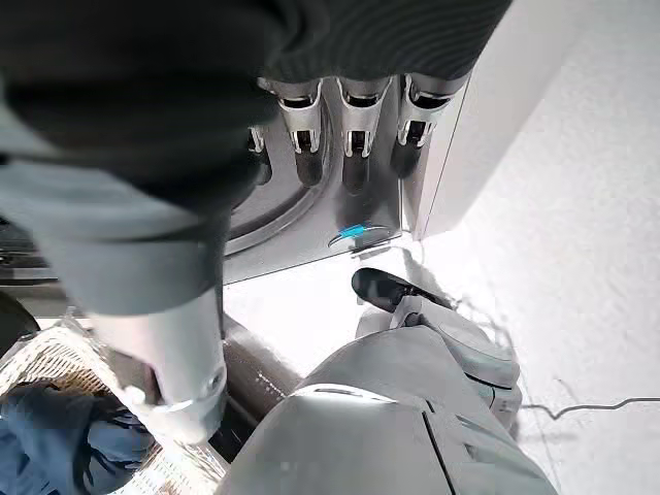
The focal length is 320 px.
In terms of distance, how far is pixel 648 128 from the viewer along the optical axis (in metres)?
0.56

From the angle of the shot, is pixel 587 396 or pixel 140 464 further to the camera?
pixel 587 396

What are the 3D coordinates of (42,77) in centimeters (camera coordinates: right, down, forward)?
(-3.2, -2.2, 3.8)

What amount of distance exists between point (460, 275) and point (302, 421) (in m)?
0.59

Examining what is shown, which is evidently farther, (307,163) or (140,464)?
(140,464)

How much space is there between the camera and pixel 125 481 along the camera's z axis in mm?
344

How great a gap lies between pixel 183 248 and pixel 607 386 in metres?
0.73

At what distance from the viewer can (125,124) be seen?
0.04m

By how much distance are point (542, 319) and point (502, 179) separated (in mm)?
260

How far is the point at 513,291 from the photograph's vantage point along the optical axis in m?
0.59

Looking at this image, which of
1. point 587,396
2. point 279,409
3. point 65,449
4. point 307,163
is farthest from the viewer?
point 587,396

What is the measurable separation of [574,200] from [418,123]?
2.009 ft

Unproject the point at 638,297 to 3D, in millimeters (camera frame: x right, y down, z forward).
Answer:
(544, 58, 543)

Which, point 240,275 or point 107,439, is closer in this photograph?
point 107,439

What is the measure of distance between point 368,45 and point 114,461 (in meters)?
0.42

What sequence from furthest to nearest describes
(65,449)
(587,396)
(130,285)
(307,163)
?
(587,396), (65,449), (307,163), (130,285)

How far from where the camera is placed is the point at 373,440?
90 mm

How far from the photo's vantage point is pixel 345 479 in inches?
3.05

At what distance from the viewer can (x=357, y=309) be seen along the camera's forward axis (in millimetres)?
648

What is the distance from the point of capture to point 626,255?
551mm

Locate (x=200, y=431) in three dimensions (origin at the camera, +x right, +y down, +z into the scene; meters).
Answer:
(-0.033, 0.048, 0.094)

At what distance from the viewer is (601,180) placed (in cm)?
56.7

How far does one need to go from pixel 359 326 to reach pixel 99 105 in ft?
2.05
